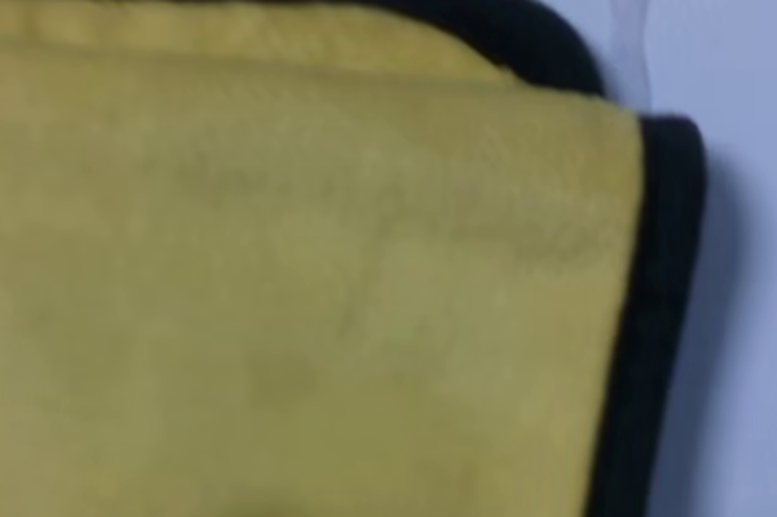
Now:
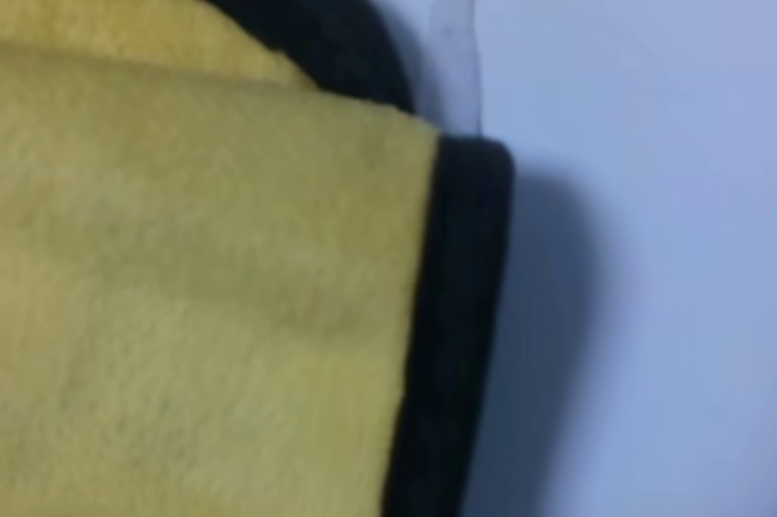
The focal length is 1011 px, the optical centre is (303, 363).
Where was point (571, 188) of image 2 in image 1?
[740, 167]
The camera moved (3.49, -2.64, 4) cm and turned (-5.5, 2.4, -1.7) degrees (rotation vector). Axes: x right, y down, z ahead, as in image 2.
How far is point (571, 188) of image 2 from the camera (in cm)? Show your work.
In image 1: (740, 167)
Lens distortion: small
Corrected for the turn = (740, 167) rotated by (5.5, -2.4, 1.7) degrees = (707, 81)
Parallax in x = 707 - 571 = 136 px
Pixels from centre = 707 - 303 = 404 px
Depth = (focal length * move right - pixels from centre * move ahead) / parallax = (1011 * 3.49 - 404 * 4) / 136 = (3528.39 - 1616) / 136 = 1912.39 / 136 = 14.1 cm
